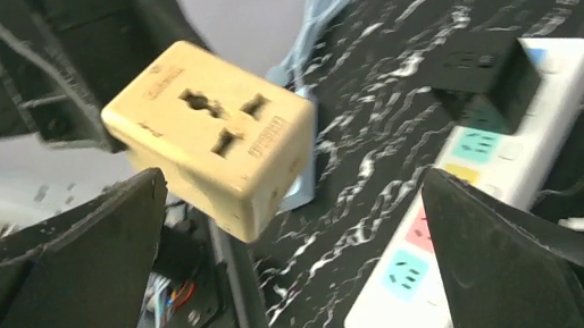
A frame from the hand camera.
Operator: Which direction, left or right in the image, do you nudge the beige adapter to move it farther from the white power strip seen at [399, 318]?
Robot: left
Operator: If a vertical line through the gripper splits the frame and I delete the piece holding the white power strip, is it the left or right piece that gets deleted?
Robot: right
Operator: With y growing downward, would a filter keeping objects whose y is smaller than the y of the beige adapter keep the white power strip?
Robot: no
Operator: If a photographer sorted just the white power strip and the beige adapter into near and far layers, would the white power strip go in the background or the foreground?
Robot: the background
